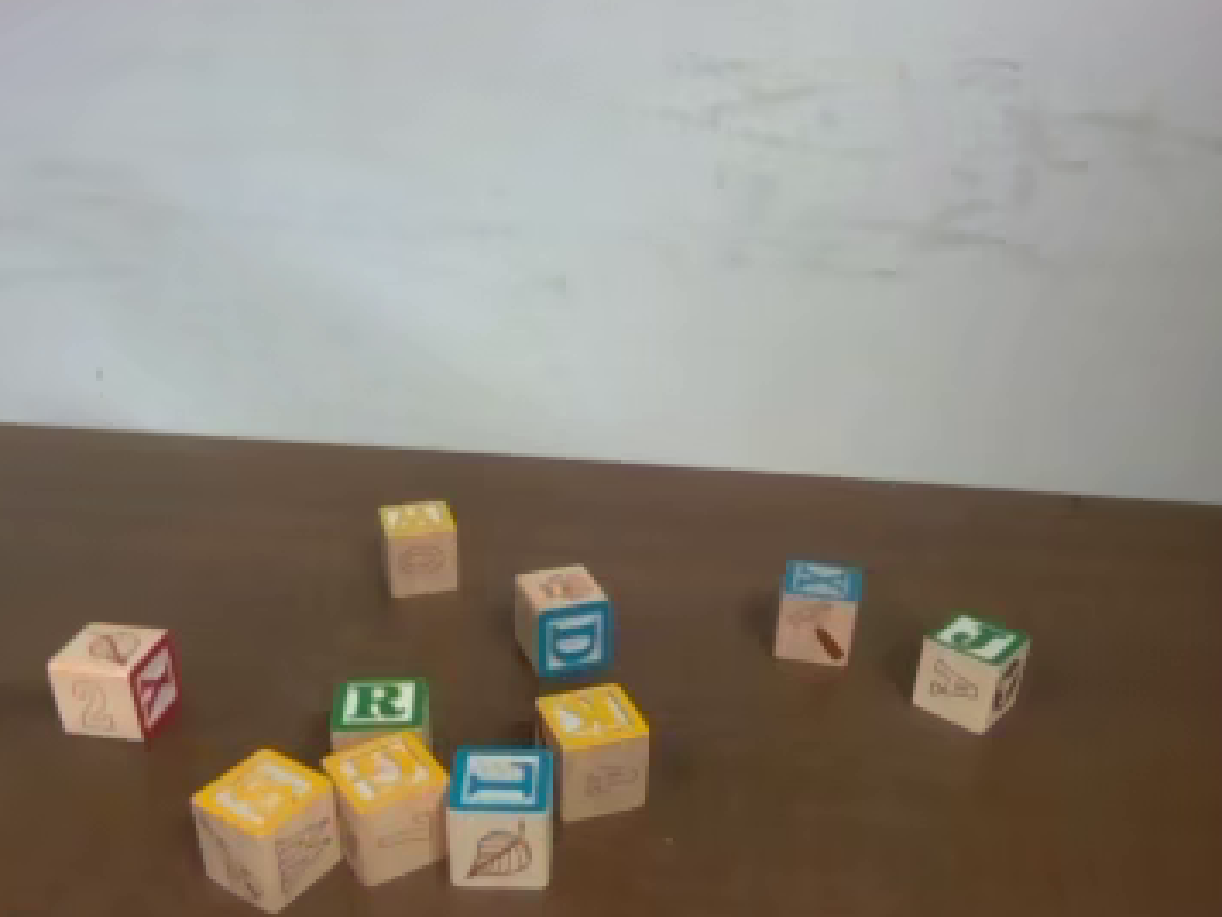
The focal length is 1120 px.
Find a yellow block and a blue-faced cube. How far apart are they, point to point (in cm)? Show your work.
Yellow block: pixel (389, 771), depth ≈ 34.1 cm
Blue-faced cube: pixel (502, 774), depth ≈ 34.1 cm
Difference in the image plane ≈ 3.5 cm
Depth difference = 34.1 − 34.1 = 0.0 cm
Straight-line distance = √(difference in the image plane² + depth difference²) = √(3.5² + 0.0²) = 3.5 cm
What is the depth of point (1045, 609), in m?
0.51
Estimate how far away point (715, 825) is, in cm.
37.2
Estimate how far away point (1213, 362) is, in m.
0.58
